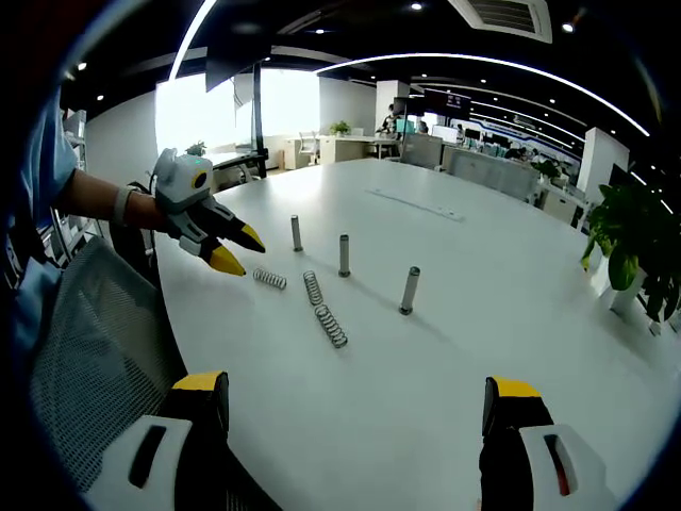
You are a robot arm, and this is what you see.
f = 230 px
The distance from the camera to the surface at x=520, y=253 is thirty-eight centimetres.
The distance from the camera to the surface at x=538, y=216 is sixty-two centimetres.
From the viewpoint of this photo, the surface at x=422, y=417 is sixteen centimetres away.
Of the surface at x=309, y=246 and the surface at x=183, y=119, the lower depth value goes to the surface at x=309, y=246.
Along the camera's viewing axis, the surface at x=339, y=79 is three hundred ninety-five centimetres out.
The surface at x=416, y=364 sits twenty centimetres from the camera.
